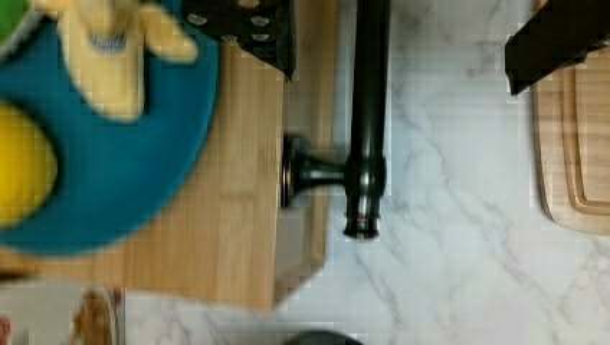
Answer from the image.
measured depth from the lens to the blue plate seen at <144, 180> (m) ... 0.265
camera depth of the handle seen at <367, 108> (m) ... 0.279
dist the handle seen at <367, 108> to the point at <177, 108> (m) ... 0.115
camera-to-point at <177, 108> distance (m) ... 0.258
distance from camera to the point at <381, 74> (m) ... 0.280
